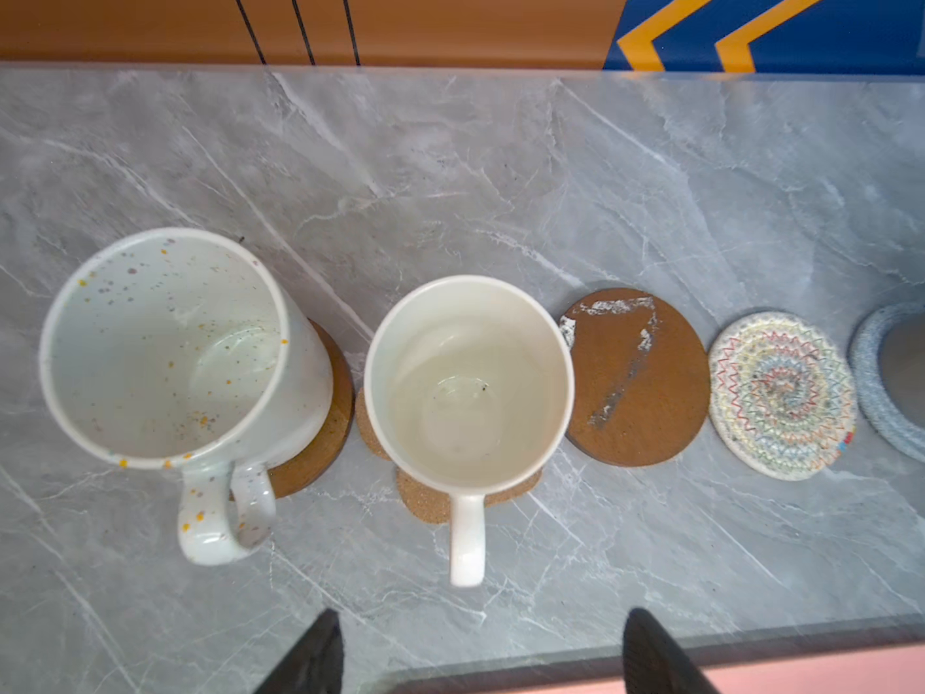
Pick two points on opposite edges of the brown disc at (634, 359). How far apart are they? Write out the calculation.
Real span: about 10.9 cm
Opposite edges: (630, 289), (642, 466)
Span in the image = sqrt((642 - 630)^2 + (466 - 289)^2) = 177 px
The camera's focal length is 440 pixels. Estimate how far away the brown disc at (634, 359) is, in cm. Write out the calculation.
Distance from the camera = focal length * real span / span in the image = 440 * 10.9 / 177 = 27.1 cm
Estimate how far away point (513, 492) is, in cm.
26.5
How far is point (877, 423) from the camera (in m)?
0.292
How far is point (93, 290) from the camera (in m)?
0.176
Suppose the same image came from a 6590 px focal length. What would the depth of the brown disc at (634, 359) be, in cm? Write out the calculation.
Distance from the camera = focal length * real span / span in the image = 6590 * 10.9 / 177 = 405.8 cm
